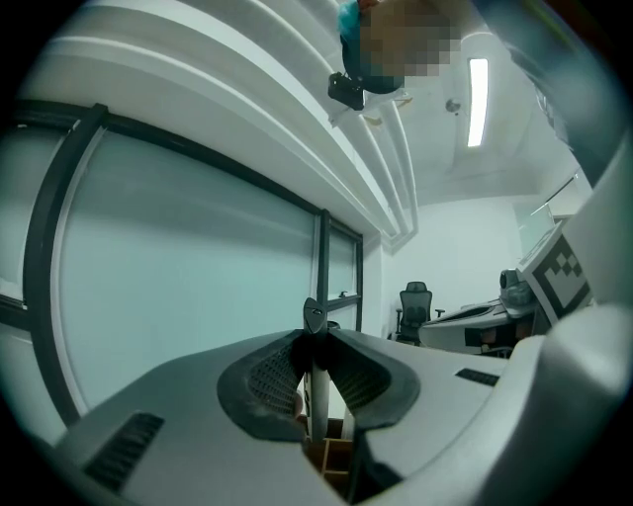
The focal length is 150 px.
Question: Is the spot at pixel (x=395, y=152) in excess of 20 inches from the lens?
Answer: Yes

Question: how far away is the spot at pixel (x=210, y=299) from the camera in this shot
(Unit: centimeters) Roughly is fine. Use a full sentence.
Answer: From where the picture was taken, the spot at pixel (x=210, y=299) is about 64 centimeters away.

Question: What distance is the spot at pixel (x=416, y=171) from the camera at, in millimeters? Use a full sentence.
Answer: The distance from the camera to the spot at pixel (x=416, y=171) is 2548 millimeters.

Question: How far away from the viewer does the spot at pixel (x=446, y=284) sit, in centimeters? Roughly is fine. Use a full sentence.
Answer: Relative to the camera, the spot at pixel (x=446, y=284) sits at a depth of 202 centimeters.

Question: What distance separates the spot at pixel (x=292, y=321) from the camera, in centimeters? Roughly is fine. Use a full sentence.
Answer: The depth of the spot at pixel (x=292, y=321) is 106 centimeters.

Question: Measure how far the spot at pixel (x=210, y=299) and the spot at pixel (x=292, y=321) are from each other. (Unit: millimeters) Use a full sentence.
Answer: The 3D distance between the spot at pixel (x=210, y=299) and the spot at pixel (x=292, y=321) comes to 611 millimeters.

